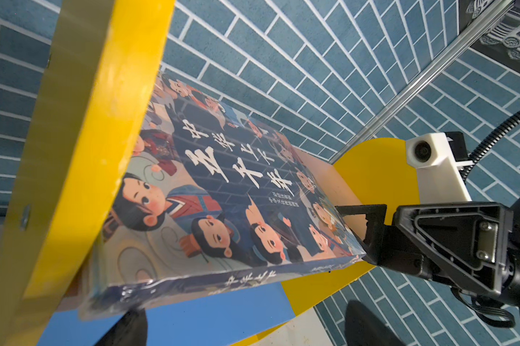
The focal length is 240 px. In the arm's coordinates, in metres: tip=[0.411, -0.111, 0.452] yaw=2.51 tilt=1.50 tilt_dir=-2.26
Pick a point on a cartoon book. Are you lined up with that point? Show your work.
Cartoon book: pixel (224, 219)
Where the gripper would land if lowered straight down: (238, 317)
Offset right in the picture ~ -0.009 m
Offset up in the picture ~ 0.047 m
Picture right, in the arm's axes = (cos(yaw), sin(yaw)) = (cos(2.51), sin(2.51)) = (-0.807, 0.590)
Picture up, in the arm's axes = (-sin(yaw), cos(yaw)) = (-0.590, -0.807)
Move = offset right * picture right + offset up * picture up = -0.009 * (-0.807, 0.590) + 0.047 * (-0.590, -0.807) = (-0.020, -0.043) m
Target = tip + move = (0.411, -0.111) + (-0.020, -0.043) = (0.391, -0.154) m
Distance to move = sqrt((-0.020)**2 + (-0.043)**2) = 0.047 m
Lined up (within 0.02 m)? 0.047 >= 0.02, so no
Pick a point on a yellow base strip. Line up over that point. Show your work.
Yellow base strip: pixel (114, 22)
Where the gripper would land if lowered straight down: (238, 317)
Offset right in the picture ~ -0.077 m
Offset up in the picture ~ 0.008 m
Picture right, in the arm's axes = (cos(yaw), sin(yaw)) = (cos(2.51), sin(2.51)) = (-0.807, 0.590)
Picture up, in the arm's axes = (-sin(yaw), cos(yaw)) = (-0.590, -0.807)
Move = offset right * picture right + offset up * picture up = -0.077 * (-0.807, 0.590) + 0.008 * (-0.590, -0.807) = (0.057, -0.052) m
Target = tip + move = (0.411, -0.111) + (0.057, -0.052) = (0.468, -0.163) m
Distance to move = sqrt(0.057**2 + (-0.052)**2) = 0.077 m
Lined up before the move (within 0.02 m)? 0.077 >= 0.02, so no
